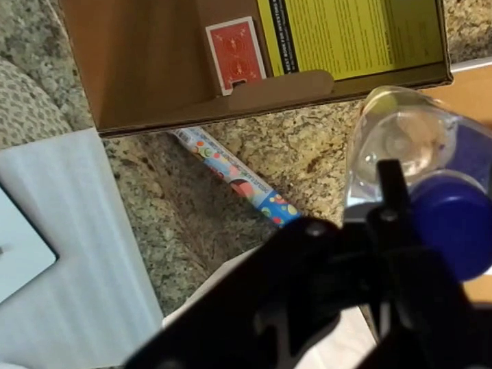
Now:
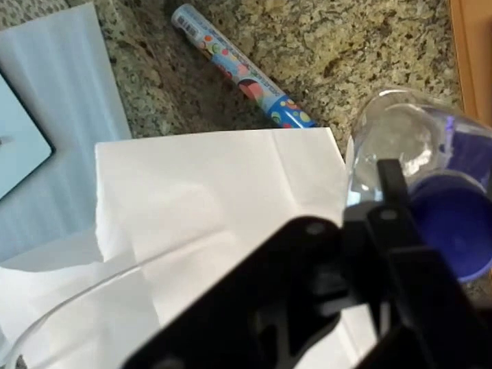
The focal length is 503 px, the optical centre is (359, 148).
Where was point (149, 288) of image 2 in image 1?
out of view
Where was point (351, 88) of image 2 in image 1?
[332, 182]
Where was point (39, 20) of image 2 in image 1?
[43, 141]
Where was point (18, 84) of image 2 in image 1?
[21, 198]
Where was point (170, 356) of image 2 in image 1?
on the gripper
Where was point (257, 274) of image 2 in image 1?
on the gripper
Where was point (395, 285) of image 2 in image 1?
on the gripper
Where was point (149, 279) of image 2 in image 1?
out of view
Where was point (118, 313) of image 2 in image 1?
out of view
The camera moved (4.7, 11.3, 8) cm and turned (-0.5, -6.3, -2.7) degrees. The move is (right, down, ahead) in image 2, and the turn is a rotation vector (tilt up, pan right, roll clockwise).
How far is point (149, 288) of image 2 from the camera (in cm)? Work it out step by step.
Match in image 1: out of view, so can't triangulate
Estimated depth ≈ 28.7 cm
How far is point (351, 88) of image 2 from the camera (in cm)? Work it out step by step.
Match in image 1: (332, 182)
Lens distortion: small
Corrected for the turn = (332, 182) rotated by (0.5, 6.3, 2.7) degrees = (386, 178)
Shift in y = 178 - 88 = 90 px
Pixels from centre = 178 - 148 = 30 px
Depth = (focal length * move down - pixels from centre * move ahead) / shift = (503 * 11.3 - 30 * 8) / 90 = (5683.9 - 240) / 90 = 5443.9 / 90 = 60.5 cm
